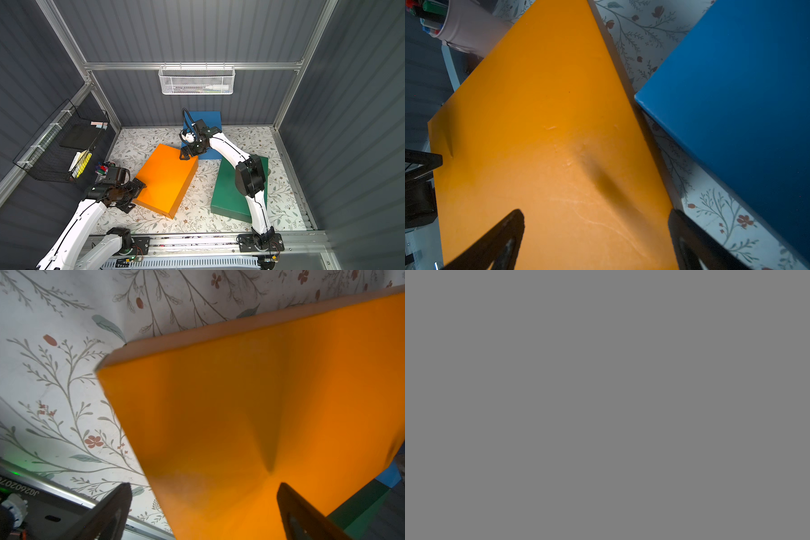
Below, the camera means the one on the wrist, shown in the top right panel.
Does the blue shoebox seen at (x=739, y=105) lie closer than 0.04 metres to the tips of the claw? nope
